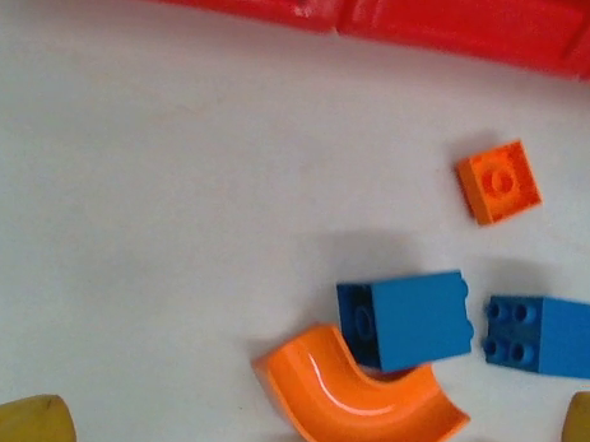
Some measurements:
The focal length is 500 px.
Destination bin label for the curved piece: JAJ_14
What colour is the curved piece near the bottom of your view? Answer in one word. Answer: Orange
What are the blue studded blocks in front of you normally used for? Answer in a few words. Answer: Building toy structures
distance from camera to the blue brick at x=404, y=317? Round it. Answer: 0.18 m
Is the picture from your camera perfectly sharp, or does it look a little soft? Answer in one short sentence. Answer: The picture looks a little soft and grainy.
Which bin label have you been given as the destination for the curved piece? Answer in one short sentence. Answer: The curved piece should go to the bin labelled JAJ_14.
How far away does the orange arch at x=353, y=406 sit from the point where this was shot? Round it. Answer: 0.19 m
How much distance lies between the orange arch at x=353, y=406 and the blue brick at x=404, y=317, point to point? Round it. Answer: 0.04 m
